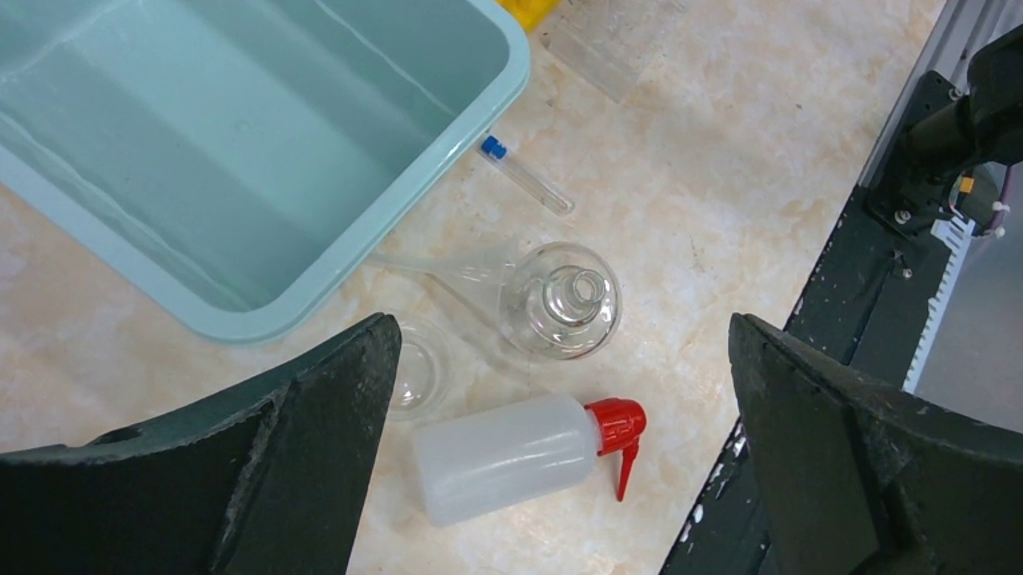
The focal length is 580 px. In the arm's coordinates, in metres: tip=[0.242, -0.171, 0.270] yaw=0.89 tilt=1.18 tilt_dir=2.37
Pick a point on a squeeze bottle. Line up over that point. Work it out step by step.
Squeeze bottle: pixel (511, 454)
Where the gripper would land: (478, 393)
Error right in the image ~ 0.017 m
Error up in the image ~ -0.037 m
Image right, in the arm's axes = (cos(yaw), sin(yaw)) = (cos(0.89), sin(0.89)) = (0.629, 0.777)
Image up, in the arm's axes = (-sin(yaw), cos(yaw)) = (-0.777, 0.629)
Move = error right * image right + error up * image up = 0.017 * (0.629, 0.777) + (-0.037) * (-0.777, 0.629) = (0.039, -0.010) m
Goal = tip + move = (0.242, -0.171) + (0.039, -0.010) = (0.281, -0.181) m
Distance to move = sqrt(0.039**2 + (-0.010)**2) = 0.040 m
Lined up already (within 0.02 m)? 0.040 >= 0.02, so no
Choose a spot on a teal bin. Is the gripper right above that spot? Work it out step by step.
Teal bin: pixel (247, 82)
Where the gripper would land: (478, 393)
Error right in the image ~ -0.172 m
Error up in the image ~ 0.207 m
Image right, in the arm's axes = (cos(yaw), sin(yaw)) = (cos(0.89), sin(0.89)) = (0.629, 0.777)
Image up, in the arm's axes = (-sin(yaw), cos(yaw)) = (-0.777, 0.629)
Move = error right * image right + error up * image up = -0.172 * (0.629, 0.777) + 0.207 * (-0.777, 0.629) = (-0.269, -0.003) m
Goal = tip + move = (0.242, -0.171) + (-0.269, -0.003) = (-0.027, -0.174) m
Distance to move = sqrt((-0.269)**2 + (-0.003)**2) = 0.269 m
Lined up (within 0.02 m)? 0.269 >= 0.02, so no
